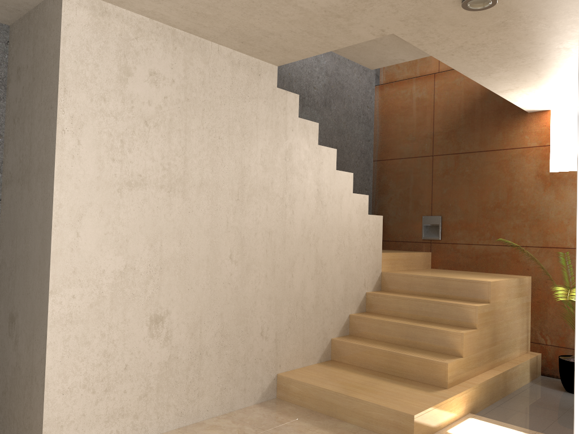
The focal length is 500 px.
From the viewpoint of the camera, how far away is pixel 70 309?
2.65 meters

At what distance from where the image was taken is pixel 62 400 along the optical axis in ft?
8.59

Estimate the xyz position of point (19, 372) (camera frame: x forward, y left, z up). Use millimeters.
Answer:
(2795, 1505, -868)

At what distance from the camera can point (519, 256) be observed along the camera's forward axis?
16.1ft

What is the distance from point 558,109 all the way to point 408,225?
1.92m

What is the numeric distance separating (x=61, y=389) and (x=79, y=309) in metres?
0.42

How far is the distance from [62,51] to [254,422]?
8.18ft

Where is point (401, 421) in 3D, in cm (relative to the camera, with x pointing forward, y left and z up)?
(305, -68, -125)

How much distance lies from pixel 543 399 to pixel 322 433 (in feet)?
6.73

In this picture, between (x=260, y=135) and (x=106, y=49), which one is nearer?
(x=106, y=49)

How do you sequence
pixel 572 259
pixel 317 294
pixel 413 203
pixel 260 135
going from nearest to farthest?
pixel 260 135 → pixel 317 294 → pixel 572 259 → pixel 413 203

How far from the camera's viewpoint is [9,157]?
3056 millimetres

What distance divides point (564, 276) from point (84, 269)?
4144 mm

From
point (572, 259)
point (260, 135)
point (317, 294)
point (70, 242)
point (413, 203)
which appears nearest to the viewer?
point (70, 242)

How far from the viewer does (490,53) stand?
11.1 feet

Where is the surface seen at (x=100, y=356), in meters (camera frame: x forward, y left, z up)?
(2.77, 1.04, -0.77)

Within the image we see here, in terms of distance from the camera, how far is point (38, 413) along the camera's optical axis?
259 centimetres

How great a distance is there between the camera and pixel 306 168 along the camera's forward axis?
159 inches

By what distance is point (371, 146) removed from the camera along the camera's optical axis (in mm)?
6113

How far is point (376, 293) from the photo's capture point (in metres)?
4.61

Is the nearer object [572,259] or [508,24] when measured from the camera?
[508,24]

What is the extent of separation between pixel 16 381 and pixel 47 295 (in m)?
0.64

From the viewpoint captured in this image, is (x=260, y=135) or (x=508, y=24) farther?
(x=260, y=135)
